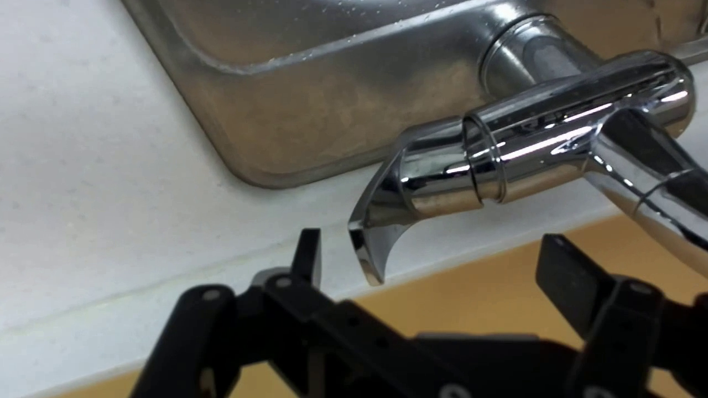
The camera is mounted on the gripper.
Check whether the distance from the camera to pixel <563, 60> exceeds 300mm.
no
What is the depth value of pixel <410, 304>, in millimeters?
Its depth is about 289mm.
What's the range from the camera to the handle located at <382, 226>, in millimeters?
About 185mm.
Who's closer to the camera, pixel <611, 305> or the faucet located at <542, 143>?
pixel <611, 305>
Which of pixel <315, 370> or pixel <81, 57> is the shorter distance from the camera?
Going with pixel <315, 370>.
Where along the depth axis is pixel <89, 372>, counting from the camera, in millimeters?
Close to 287mm.
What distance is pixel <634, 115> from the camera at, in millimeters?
About 176mm.
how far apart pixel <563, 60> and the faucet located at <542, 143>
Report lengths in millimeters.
It comes to 56mm.
